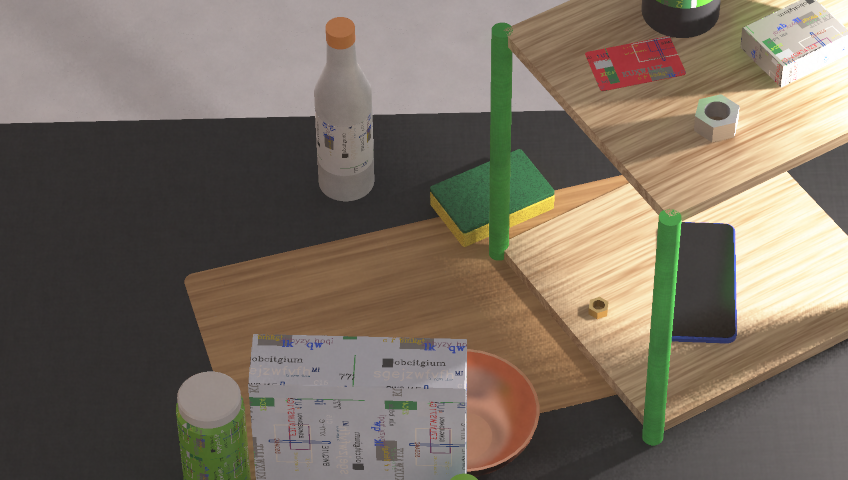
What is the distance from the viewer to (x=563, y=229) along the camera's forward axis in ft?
10.406

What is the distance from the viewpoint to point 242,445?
289.4cm

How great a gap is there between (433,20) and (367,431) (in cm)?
175.5

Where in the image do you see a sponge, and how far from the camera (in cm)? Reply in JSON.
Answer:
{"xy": [472, 198], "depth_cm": 318.3}

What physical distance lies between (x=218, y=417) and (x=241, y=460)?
8.1 cm

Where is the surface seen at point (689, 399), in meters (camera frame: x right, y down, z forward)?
(0.266, 0.160, 3.020)

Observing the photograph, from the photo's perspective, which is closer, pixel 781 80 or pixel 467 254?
pixel 781 80

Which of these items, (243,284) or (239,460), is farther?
(243,284)

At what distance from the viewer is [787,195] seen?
3.201 meters

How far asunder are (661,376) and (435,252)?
0.354 m

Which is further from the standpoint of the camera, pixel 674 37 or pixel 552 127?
pixel 552 127

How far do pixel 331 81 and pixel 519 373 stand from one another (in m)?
0.366

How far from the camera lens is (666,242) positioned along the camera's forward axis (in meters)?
2.771

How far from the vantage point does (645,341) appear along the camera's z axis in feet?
10.073

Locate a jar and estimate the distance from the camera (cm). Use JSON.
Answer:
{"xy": [212, 428], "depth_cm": 285.2}

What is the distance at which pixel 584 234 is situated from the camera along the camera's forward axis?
3.167 metres

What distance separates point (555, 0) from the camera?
445.8 centimetres

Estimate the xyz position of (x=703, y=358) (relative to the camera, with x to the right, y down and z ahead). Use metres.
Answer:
(0.283, 0.120, 3.055)

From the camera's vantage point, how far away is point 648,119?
9.324 ft
